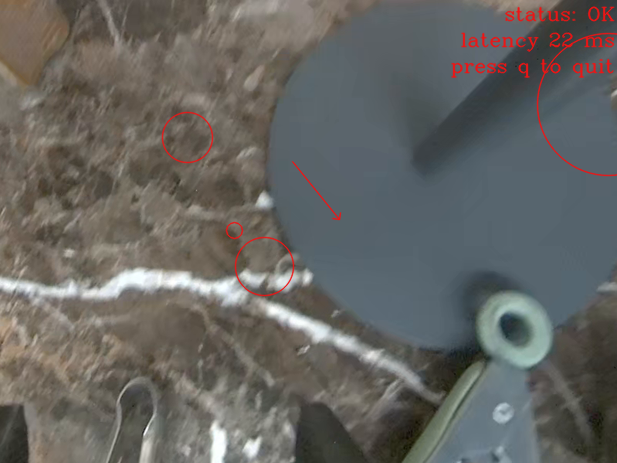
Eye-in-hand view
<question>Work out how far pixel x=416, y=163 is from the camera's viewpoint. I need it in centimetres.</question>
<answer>About 23.7 cm from the camera.</answer>
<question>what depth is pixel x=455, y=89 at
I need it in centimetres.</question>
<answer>About 24.2 cm.</answer>
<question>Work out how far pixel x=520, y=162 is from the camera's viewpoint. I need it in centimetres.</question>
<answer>The depth is 24.1 cm.</answer>
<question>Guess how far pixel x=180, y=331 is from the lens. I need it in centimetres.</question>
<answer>Estimated at 22.7 cm.</answer>
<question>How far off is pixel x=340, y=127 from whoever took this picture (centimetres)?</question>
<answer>23.7 cm.</answer>
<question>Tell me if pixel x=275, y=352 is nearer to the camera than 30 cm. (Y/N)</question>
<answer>Y</answer>
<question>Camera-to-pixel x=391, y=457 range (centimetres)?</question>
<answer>The camera is 23.0 cm from pixel x=391, y=457.</answer>
